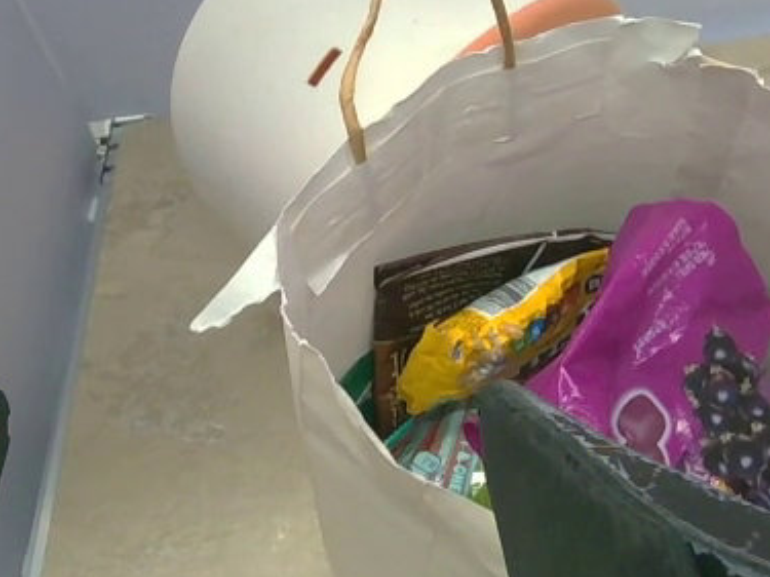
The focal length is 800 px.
How far in front of the tool tip does the purple packet at pixel (688, 370) sit along the tool axis, ignoring sideways offset?
(A) 9 centimetres
(B) 13 centimetres
A
How far do the arm's fingertips sit from the bag at pixel (573, 126)?
(A) 51 centimetres
(B) 5 centimetres
(C) 11 centimetres
(D) 24 centimetres
D
How far are the pincers' tips from the dark brown chip packet at pixel (428, 288)?
(A) 39 centimetres
(B) 72 centimetres
(C) 21 centimetres
(D) 11 centimetres
C
